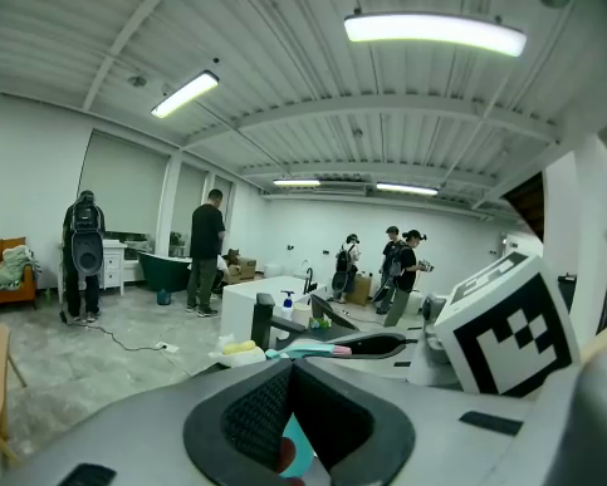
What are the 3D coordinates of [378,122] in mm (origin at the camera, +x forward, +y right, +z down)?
(2341, 1028, -1650)

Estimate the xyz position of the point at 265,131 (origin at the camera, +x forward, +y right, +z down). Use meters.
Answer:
(2.968, -0.598, -1.893)

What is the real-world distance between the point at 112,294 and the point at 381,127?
15.207ft

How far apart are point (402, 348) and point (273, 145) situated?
3885 millimetres

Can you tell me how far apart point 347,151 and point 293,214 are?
7.267ft

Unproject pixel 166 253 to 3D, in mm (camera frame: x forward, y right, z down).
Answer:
(3292, -2768, 139)

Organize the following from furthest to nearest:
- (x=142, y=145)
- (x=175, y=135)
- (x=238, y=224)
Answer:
(x=238, y=224), (x=175, y=135), (x=142, y=145)

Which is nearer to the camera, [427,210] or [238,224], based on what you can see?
[427,210]

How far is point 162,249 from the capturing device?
320.0cm

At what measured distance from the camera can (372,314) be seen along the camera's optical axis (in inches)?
139.53

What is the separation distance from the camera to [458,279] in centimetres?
383.9

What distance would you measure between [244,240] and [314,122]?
352.0 cm

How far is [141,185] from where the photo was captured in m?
2.77

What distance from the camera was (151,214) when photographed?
3.04 metres

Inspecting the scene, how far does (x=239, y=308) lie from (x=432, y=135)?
129.40 inches

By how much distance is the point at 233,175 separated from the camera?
4648 millimetres

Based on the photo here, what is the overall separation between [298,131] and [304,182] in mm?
1498

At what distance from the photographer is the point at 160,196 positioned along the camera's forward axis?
10.401ft

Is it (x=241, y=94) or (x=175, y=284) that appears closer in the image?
(x=241, y=94)

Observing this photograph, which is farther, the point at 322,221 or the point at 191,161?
the point at 322,221

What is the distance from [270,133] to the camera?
3041mm

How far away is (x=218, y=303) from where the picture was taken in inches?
106.15

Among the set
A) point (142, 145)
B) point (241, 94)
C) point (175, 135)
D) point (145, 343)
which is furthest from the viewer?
point (175, 135)
